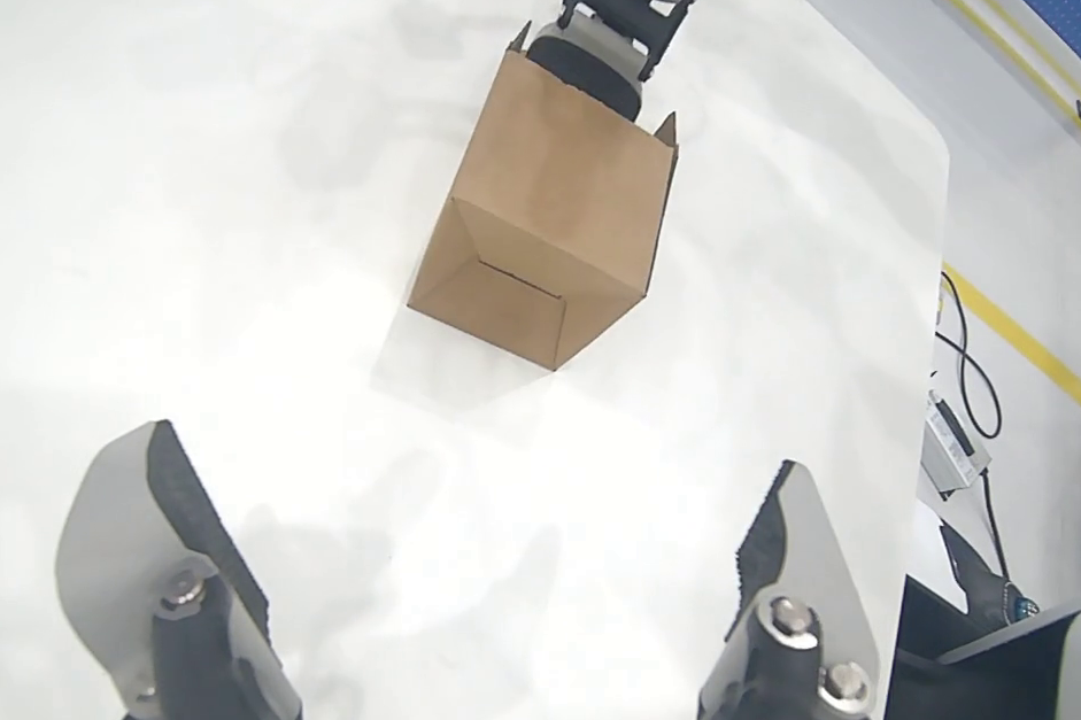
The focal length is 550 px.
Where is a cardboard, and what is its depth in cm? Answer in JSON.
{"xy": [543, 242], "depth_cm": 20.1}
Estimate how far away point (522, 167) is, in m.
0.203
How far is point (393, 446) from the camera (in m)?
0.239
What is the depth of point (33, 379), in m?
0.196
